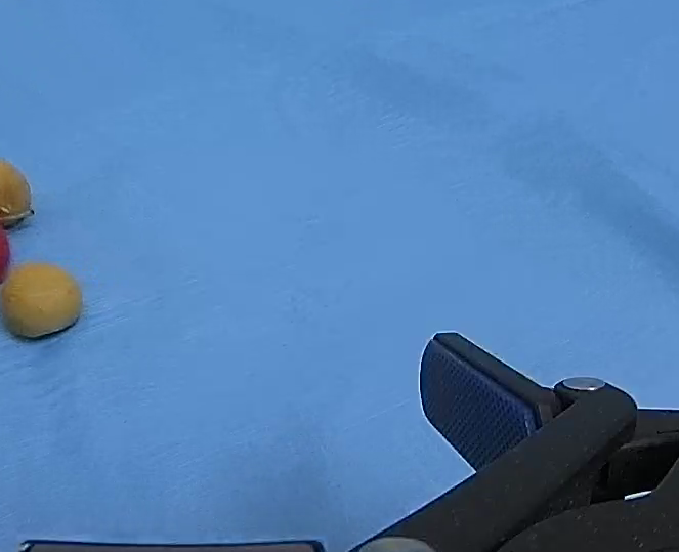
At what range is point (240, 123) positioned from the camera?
1.062 feet

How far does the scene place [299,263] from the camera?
27.4 cm

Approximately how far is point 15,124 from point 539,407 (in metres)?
0.286

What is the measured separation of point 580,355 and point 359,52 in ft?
0.626

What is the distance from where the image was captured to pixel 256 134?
32.0 centimetres

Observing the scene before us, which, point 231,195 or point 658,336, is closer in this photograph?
point 658,336

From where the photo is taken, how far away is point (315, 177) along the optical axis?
1.000ft

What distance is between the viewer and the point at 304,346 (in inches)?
9.85

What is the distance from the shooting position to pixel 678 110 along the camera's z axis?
347mm

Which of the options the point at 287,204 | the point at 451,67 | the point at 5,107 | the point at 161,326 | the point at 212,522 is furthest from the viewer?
the point at 451,67

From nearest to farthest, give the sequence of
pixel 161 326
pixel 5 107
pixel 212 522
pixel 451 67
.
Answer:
1. pixel 212 522
2. pixel 161 326
3. pixel 5 107
4. pixel 451 67

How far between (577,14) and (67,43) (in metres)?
0.280

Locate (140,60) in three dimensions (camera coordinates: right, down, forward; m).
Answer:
(-0.095, -0.103, 0.351)

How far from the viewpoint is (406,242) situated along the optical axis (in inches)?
11.16

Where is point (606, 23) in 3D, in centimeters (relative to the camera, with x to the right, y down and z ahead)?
(15.6, -13.4, 39.8)

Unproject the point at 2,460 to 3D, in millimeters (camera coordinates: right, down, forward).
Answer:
(-98, 59, 212)

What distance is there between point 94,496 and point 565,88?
275 mm

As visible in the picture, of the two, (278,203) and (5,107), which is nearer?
(278,203)

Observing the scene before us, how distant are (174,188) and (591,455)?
0.238m

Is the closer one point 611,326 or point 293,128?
point 611,326

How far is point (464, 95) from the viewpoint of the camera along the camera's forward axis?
346 mm

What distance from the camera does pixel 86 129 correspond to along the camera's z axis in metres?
0.315

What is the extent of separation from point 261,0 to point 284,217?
0.543ft
